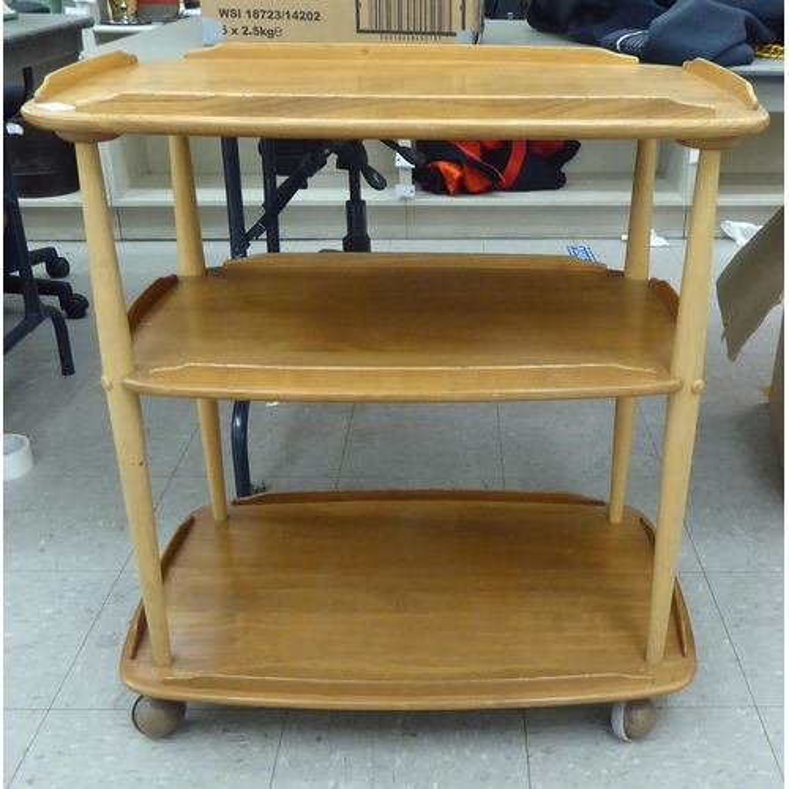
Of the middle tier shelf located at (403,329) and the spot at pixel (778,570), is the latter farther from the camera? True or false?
true
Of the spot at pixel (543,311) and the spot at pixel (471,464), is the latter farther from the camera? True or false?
true
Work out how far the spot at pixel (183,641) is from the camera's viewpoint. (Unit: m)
It's roughly 1.52 metres from the lens.
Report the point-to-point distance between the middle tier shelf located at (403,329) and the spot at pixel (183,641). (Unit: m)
Approximately 0.46 metres.
